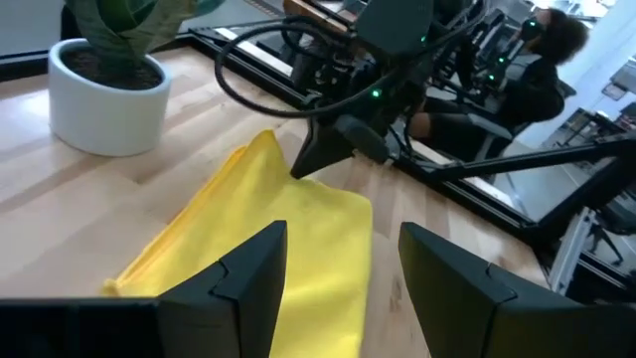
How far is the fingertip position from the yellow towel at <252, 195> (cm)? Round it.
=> 26 cm
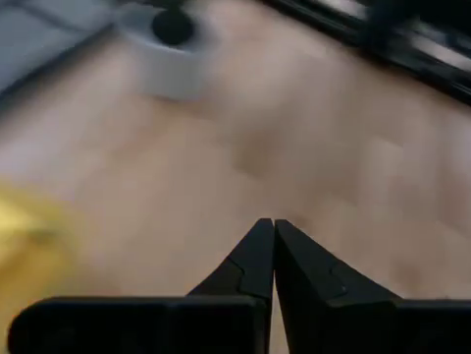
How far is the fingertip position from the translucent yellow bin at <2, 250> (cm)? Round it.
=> 20 cm
